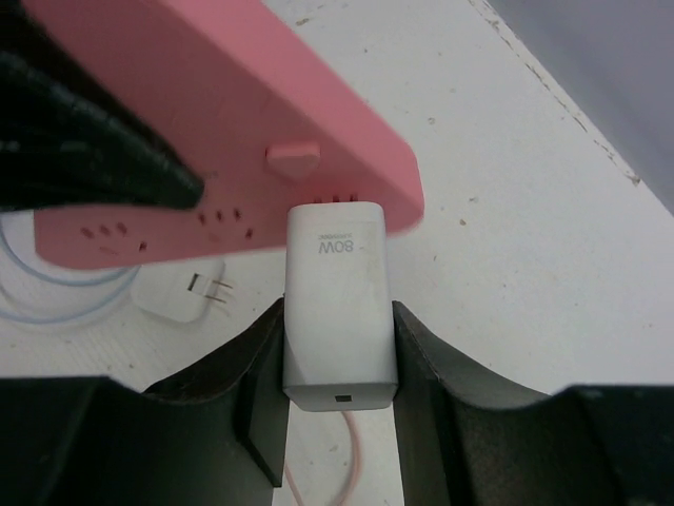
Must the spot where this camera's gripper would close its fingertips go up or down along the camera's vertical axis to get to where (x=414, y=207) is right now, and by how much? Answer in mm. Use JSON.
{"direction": "up", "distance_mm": 39}

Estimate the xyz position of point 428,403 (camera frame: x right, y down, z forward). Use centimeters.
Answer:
(1.6, 2.7, 7.8)

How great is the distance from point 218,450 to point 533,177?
435mm

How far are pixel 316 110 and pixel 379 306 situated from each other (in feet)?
0.189

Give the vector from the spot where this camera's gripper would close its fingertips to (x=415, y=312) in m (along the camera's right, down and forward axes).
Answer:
(0.064, 0.029, 0.219)

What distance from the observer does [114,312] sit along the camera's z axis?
0.321 m

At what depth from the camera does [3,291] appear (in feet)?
1.016

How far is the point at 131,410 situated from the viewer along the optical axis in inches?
1.65

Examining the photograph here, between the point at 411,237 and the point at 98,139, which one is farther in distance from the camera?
the point at 411,237

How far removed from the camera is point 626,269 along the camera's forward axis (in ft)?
1.383

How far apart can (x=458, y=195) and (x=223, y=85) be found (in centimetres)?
33.3

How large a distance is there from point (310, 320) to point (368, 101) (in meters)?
0.339

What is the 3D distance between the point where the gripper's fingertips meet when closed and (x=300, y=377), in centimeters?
4.5

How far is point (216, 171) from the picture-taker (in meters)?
0.126

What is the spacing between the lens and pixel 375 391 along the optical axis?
0.375 ft

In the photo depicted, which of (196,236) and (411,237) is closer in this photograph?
(196,236)

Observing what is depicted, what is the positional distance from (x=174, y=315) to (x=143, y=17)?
0.866 feet

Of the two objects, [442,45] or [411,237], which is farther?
[442,45]

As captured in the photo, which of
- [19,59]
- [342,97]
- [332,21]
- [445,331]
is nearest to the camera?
[19,59]

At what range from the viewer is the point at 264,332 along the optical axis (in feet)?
0.355

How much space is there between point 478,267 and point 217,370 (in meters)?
0.342

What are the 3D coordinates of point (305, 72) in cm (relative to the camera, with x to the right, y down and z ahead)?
(-1.1, -5.2, 11.5)

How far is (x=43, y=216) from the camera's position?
146 mm

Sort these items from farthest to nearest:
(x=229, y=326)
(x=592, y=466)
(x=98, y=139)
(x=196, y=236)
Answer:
(x=229, y=326) → (x=196, y=236) → (x=98, y=139) → (x=592, y=466)

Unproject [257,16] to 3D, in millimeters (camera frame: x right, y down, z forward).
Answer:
(-22, -61, 103)

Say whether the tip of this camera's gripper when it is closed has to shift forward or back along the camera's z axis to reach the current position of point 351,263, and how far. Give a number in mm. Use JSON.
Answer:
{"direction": "back", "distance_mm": 29}

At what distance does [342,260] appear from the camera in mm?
121
